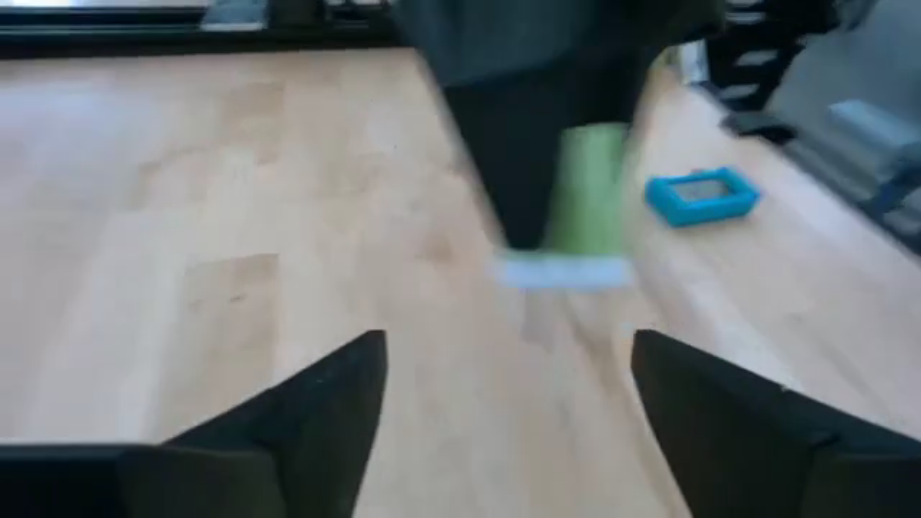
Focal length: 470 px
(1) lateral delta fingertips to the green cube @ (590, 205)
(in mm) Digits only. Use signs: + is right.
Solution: 16
